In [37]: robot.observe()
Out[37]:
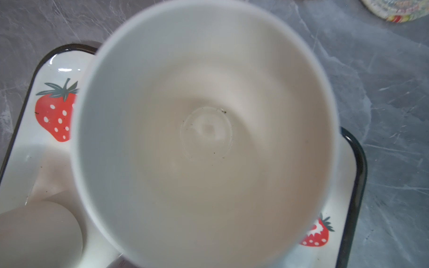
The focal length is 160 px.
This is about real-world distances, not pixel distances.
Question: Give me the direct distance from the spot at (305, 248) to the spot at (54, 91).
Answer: about 314 millimetres

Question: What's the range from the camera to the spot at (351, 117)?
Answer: about 188 millimetres

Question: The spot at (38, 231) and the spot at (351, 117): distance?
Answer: about 325 millimetres

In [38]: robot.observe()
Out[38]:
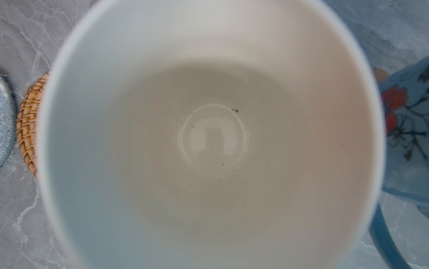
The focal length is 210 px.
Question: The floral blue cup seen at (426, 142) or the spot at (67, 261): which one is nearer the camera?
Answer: the floral blue cup seen at (426, 142)

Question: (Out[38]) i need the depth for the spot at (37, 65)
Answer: about 180 millimetres

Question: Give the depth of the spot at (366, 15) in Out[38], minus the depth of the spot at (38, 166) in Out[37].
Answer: 39 millimetres

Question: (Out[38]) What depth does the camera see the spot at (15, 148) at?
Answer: about 174 millimetres

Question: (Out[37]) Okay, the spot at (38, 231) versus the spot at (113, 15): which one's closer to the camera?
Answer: the spot at (38, 231)

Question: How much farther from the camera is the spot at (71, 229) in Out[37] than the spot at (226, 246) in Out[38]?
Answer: 75 millimetres

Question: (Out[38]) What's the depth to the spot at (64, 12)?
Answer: about 184 millimetres

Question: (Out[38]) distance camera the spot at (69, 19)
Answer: about 184 millimetres

